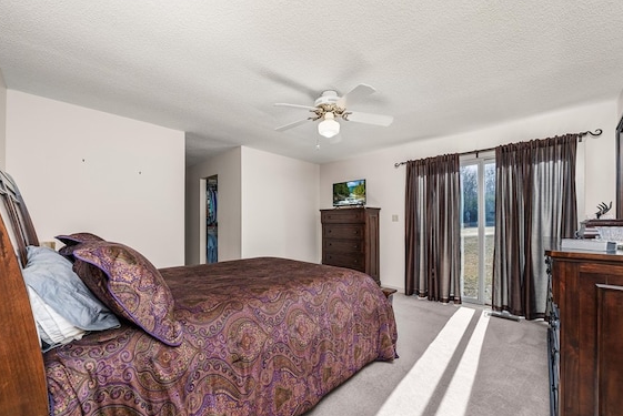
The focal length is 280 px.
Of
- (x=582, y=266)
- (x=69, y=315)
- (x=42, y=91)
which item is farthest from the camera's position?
(x=42, y=91)

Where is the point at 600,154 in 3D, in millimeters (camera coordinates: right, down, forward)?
(3179, -583, 3105)

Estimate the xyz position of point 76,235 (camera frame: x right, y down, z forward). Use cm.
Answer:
(-147, 18, 175)

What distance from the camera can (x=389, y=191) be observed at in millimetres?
4968

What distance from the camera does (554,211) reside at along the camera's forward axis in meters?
3.27

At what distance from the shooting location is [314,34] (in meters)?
1.94

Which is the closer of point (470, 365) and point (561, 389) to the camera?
point (561, 389)

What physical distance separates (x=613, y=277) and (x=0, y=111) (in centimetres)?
443

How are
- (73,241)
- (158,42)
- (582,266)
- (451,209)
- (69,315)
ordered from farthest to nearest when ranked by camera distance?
(451,209), (158,42), (73,241), (582,266), (69,315)

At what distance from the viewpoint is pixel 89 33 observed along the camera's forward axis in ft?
6.42

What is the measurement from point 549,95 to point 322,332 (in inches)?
127

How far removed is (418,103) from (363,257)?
2528 mm

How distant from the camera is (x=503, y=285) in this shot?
3.57m

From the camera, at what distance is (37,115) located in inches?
115

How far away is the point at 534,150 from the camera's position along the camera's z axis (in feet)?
11.3

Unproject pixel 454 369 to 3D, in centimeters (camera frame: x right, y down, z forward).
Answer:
(114, 129, 220)

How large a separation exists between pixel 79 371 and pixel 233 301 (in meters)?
0.69

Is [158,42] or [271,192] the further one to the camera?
[271,192]

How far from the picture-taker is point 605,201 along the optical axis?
305 centimetres

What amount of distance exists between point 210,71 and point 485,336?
3.65 metres

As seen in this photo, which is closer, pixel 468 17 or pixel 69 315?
pixel 69 315

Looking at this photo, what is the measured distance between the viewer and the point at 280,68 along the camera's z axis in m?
2.36

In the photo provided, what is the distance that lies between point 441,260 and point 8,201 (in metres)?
4.55
